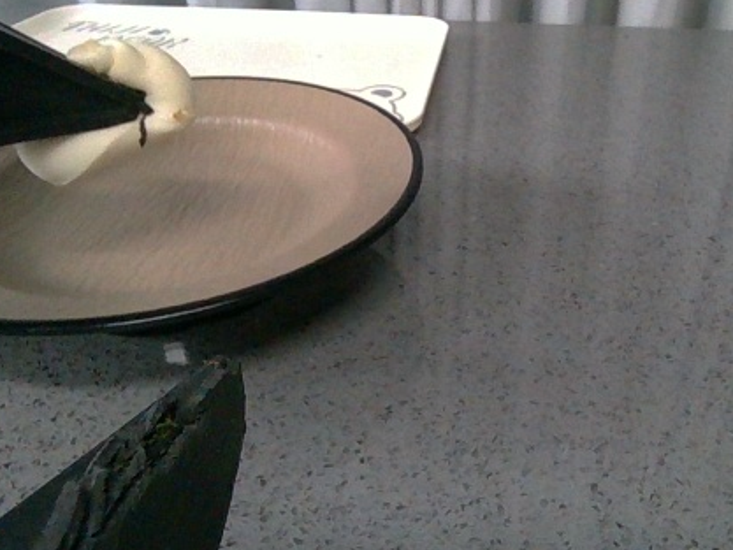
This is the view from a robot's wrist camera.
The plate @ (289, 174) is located 275 millimeters from the end effector's fingertips.
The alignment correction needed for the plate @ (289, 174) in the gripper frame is 93 millimeters to the left and 87 millimeters down.
